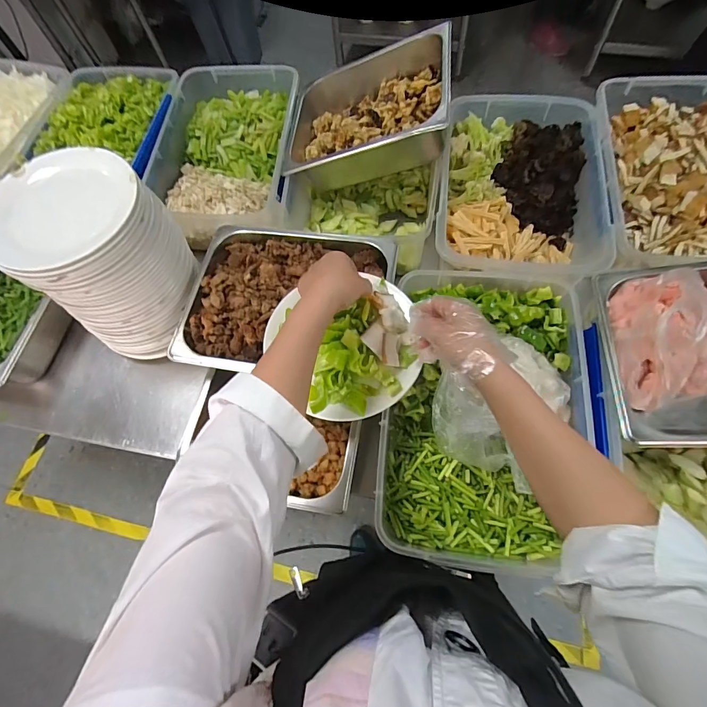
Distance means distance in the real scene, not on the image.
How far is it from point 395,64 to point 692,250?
657mm

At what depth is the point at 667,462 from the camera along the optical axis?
58.2 centimetres

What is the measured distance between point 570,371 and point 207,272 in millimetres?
582

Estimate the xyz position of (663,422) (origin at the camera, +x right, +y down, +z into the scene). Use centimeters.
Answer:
(43.6, 9.7, 55.5)

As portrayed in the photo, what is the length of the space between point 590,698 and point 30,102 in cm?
145.4

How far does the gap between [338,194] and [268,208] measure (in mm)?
184

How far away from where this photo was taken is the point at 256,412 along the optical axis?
328 mm

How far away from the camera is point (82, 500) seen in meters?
1.548

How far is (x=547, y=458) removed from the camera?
352 millimetres

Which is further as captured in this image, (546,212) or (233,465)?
(546,212)

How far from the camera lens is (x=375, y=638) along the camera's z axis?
267mm

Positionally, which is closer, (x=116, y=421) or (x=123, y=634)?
(x=123, y=634)

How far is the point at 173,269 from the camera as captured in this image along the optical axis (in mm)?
659

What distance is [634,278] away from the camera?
1.903 feet

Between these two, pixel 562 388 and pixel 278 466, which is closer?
pixel 278 466

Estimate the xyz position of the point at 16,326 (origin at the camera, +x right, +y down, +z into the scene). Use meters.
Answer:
(-0.605, -0.048, 0.709)

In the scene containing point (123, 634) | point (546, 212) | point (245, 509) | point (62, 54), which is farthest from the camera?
point (62, 54)

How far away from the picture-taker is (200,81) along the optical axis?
894 mm

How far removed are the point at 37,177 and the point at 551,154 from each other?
34.07 inches

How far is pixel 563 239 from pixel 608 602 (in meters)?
0.641

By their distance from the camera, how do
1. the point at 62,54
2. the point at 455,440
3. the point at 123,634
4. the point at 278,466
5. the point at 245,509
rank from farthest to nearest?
the point at 62,54, the point at 455,440, the point at 278,466, the point at 245,509, the point at 123,634

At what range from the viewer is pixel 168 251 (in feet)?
2.101

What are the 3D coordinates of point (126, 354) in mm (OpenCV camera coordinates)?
(-432, 2, 752)
